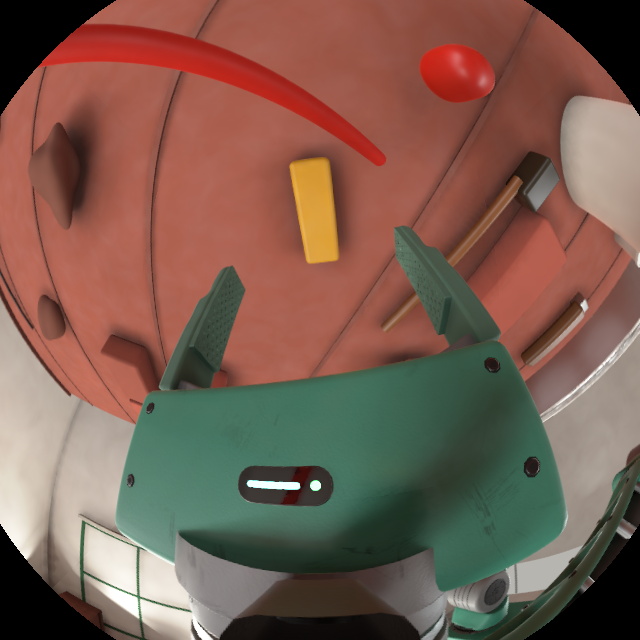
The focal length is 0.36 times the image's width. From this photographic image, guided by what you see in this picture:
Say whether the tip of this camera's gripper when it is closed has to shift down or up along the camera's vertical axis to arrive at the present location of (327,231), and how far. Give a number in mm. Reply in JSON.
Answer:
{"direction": "up", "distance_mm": 49}

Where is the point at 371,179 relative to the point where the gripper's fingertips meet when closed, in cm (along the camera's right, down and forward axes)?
(5.6, -10.2, 5.4)

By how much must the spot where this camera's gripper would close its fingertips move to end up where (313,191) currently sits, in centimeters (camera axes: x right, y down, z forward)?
(-0.2, -7.8, 4.4)

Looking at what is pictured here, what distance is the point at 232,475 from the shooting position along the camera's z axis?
0.122ft

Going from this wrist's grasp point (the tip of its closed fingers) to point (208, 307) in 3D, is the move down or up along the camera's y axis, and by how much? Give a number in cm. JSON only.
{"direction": "down", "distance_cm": 3.2}

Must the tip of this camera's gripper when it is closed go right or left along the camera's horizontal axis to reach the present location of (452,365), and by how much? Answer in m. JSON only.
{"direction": "right", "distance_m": 0.033}

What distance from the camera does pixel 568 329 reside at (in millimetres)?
314

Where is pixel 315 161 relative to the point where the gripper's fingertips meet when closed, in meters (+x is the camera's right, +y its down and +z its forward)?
(0.000, -0.099, 0.025)

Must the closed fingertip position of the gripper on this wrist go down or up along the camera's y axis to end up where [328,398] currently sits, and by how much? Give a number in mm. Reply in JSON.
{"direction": "down", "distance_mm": 55}

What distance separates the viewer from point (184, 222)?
214mm

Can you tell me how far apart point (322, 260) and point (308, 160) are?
105mm

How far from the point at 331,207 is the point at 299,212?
3.1cm

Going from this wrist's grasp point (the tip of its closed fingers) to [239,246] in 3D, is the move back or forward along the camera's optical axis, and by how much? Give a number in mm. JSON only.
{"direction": "forward", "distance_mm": 102}

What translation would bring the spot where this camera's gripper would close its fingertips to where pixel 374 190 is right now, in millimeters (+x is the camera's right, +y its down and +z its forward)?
(60, -94, 63)

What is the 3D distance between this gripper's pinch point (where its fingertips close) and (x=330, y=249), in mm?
95

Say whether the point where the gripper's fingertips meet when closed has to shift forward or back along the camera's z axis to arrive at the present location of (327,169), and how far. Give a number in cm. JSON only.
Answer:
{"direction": "forward", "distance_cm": 3.1}

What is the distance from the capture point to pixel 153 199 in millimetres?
188

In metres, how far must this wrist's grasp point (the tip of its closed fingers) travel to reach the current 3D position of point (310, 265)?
0.127

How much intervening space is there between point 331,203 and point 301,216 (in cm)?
3.1

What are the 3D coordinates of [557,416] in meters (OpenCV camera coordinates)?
(2.837, 1.153, 1.480)
